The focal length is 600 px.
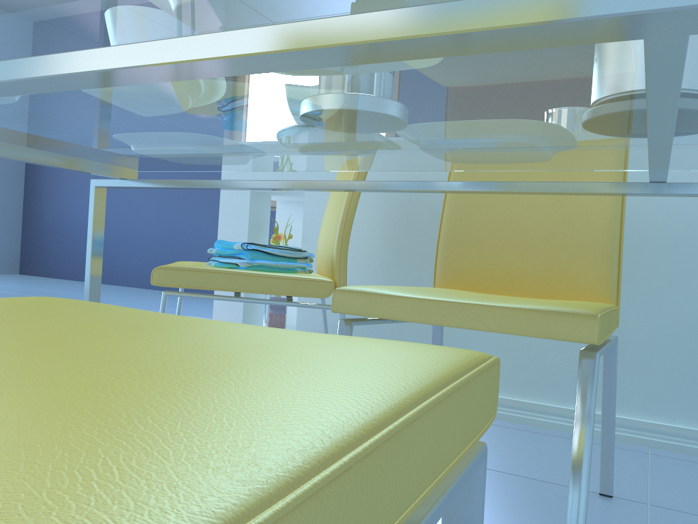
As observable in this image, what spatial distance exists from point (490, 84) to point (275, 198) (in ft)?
6.18

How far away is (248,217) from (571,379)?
114 cm

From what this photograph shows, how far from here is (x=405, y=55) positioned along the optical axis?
0.31 metres

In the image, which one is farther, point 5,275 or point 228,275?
point 5,275

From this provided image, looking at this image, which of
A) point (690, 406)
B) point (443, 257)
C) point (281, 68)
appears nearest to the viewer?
point (281, 68)

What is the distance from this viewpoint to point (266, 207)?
216 centimetres

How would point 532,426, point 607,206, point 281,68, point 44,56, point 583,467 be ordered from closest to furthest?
point 281,68 < point 44,56 < point 583,467 < point 607,206 < point 532,426

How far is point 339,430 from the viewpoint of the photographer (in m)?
0.19

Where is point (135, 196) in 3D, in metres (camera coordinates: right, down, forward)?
(-1.87, -0.58, 5.30)

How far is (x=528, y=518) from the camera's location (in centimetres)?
103

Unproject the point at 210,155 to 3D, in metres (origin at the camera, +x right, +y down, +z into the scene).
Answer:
(-0.23, -0.17, 0.99)

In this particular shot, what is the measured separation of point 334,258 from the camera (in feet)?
4.39

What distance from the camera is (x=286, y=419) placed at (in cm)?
20

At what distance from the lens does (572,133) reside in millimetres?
653

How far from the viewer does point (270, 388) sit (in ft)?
0.77

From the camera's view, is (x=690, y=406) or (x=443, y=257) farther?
(x=690, y=406)

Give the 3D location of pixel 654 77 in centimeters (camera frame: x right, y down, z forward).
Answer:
(19, -11, 37)

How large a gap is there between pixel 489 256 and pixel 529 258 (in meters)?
0.08

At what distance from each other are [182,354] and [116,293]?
4.72 metres

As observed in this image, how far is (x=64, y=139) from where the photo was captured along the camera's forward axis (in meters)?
0.93

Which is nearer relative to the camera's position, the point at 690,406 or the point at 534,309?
the point at 534,309

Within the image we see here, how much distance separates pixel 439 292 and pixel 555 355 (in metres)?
0.76

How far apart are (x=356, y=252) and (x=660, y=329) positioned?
0.86 meters
